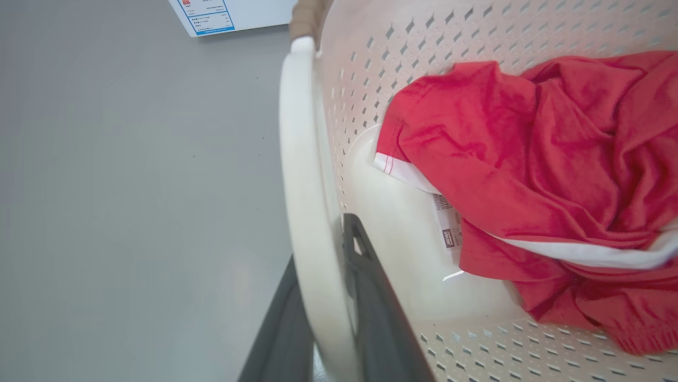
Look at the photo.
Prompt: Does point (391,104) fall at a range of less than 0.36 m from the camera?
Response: Yep.

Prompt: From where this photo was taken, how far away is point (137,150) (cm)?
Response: 40.7 cm.

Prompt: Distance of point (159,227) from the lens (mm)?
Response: 381 mm.

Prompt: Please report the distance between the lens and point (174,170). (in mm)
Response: 400 mm.

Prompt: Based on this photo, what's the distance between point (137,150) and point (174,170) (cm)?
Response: 7.4 cm.

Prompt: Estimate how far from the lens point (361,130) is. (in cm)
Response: 22.2 cm.

